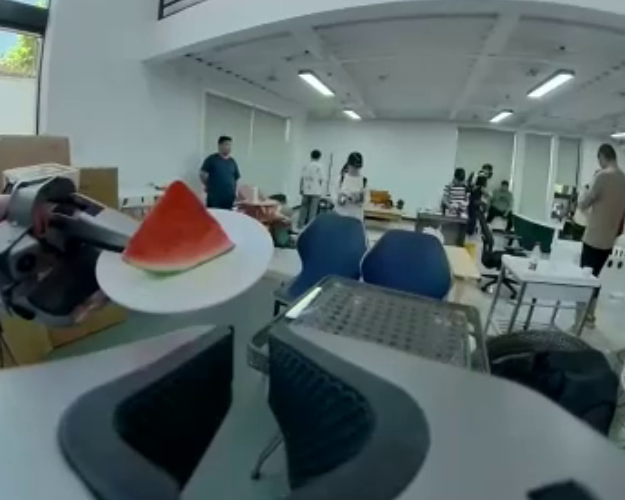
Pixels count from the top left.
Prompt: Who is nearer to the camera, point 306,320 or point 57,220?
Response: Point 57,220

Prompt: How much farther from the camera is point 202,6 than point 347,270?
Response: About 0.34 m

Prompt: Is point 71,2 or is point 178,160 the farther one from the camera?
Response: Point 178,160

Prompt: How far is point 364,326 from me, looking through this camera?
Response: About 0.95 m

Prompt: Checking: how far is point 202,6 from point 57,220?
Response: About 3.25 m

